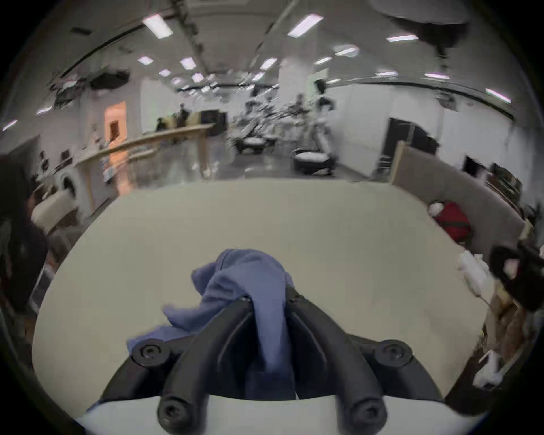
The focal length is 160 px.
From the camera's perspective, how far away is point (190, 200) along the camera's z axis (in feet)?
2.145

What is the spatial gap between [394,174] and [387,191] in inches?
12.36

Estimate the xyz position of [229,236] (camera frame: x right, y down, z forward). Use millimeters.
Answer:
(-128, 55, 473)

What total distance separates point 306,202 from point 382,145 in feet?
8.076

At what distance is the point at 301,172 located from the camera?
7.916ft

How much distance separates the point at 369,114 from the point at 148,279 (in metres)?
3.329

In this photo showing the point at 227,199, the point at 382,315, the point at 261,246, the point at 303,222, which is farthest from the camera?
the point at 227,199

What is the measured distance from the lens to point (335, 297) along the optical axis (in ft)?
1.032

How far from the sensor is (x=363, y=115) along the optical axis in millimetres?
2209

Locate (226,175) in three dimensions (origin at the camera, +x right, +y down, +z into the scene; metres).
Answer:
(-0.685, -0.650, 2.314)

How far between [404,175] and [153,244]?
1.557 meters

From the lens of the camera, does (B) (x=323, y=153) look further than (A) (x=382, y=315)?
Yes

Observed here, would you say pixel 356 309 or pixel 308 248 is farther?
pixel 308 248

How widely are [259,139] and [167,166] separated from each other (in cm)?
209.2

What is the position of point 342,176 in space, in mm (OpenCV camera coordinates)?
(1212, -720, 2557)

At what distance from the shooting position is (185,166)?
2.822m

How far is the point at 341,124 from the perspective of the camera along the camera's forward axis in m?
2.766

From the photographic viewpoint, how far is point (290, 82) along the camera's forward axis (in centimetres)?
415.6

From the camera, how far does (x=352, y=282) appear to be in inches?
13.74

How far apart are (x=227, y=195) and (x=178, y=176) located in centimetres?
212.9

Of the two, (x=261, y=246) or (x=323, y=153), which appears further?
(x=323, y=153)

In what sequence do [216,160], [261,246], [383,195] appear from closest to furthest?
[261,246] → [383,195] → [216,160]

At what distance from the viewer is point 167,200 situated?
2.130ft
